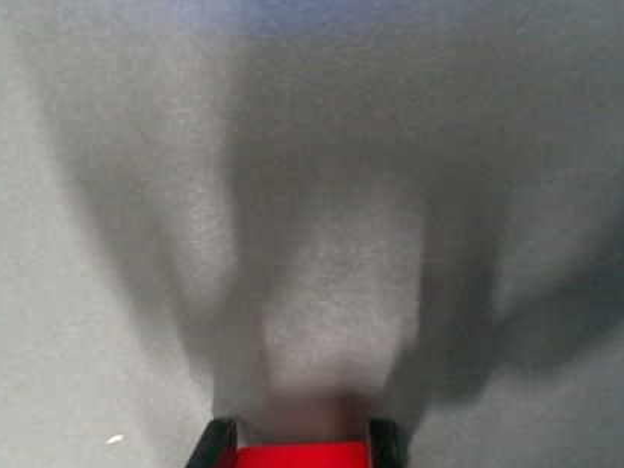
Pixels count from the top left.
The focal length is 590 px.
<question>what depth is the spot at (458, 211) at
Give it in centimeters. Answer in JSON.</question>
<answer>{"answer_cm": 11.6}</answer>
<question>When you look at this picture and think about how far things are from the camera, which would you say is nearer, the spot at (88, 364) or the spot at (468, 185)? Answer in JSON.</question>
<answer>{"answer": "spot at (468, 185)"}</answer>
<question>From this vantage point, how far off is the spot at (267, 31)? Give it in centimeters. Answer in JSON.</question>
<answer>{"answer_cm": 10.3}</answer>
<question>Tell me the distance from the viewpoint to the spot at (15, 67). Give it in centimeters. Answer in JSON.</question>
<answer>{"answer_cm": 10.9}</answer>
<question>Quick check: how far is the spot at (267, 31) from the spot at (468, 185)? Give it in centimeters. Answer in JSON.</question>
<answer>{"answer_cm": 4.7}</answer>
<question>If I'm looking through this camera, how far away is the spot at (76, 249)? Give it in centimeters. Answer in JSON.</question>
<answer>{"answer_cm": 12.8}</answer>
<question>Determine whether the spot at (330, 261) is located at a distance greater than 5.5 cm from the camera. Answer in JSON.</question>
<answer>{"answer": true}</answer>
